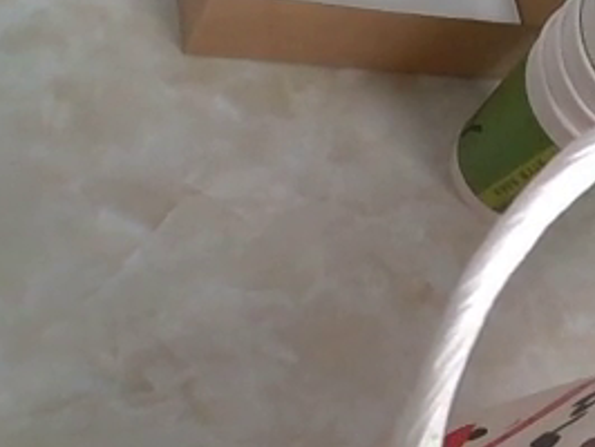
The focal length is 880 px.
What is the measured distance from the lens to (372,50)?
1.565 feet

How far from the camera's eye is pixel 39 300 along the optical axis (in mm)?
390

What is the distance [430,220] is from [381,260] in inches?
1.60

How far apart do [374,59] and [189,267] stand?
0.16 meters

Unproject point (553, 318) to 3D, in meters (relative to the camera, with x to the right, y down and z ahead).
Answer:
(0.143, 0.053, 0.480)

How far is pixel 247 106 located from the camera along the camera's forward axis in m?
0.46

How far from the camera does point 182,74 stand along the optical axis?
456 millimetres

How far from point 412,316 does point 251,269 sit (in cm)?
8.7

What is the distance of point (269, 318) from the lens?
42.3cm

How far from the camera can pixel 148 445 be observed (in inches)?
15.07

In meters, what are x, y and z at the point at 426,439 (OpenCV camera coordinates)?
(0.011, 0.018, 0.072)

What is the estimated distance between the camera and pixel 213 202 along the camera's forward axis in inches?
17.17

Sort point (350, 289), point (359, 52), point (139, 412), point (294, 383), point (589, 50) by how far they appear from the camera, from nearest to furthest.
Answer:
1. point (589, 50)
2. point (139, 412)
3. point (294, 383)
4. point (350, 289)
5. point (359, 52)

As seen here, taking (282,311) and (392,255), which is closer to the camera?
(282,311)

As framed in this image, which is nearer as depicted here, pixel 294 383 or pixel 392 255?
pixel 294 383

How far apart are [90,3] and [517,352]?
0.28 metres

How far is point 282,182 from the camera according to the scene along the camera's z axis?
17.82 inches

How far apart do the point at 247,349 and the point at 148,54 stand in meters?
0.16

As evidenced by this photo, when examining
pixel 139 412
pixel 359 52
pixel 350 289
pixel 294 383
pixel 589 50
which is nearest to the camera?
pixel 589 50

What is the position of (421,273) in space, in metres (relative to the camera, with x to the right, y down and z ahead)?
(0.066, 0.027, 0.461)

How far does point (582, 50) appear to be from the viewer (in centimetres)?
35.9

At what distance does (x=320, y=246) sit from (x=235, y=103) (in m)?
0.09

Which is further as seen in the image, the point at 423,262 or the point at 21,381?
the point at 423,262
